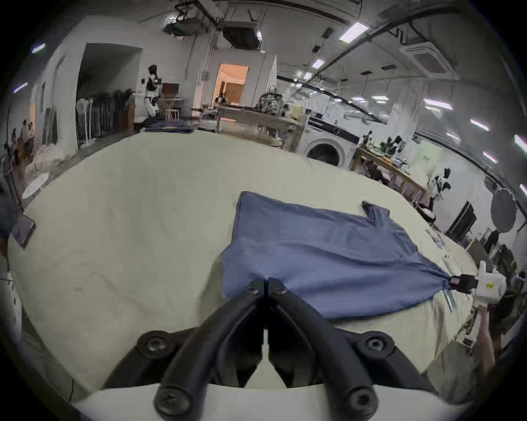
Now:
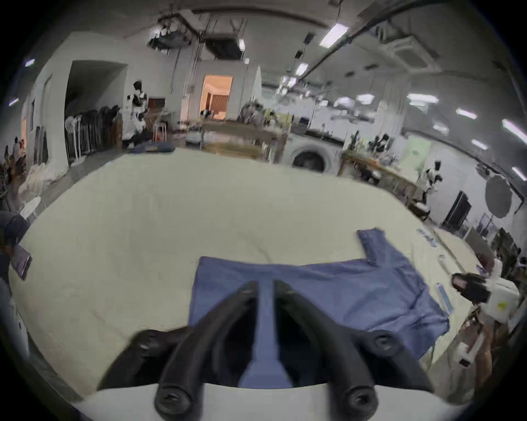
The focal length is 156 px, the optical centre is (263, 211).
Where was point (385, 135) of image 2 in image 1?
[398, 137]
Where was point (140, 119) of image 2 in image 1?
[153, 104]
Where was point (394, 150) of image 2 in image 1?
[405, 153]
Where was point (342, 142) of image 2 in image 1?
[356, 139]
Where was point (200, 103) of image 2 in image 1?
[214, 91]
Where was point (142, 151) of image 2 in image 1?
[159, 129]
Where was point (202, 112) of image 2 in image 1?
[217, 99]
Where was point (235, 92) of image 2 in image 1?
[250, 82]
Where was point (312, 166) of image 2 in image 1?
[326, 160]
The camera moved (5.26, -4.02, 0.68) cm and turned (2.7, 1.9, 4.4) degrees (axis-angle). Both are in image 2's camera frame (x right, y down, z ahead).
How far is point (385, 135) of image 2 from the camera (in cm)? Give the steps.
In image 1: (398, 137)
Lens distortion: too large to triangulate
Depth by eye: about 312.9 cm
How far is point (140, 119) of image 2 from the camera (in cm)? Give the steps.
In image 1: (153, 104)
Lens distortion: too large to triangulate
Depth by eye: about 227.7 cm
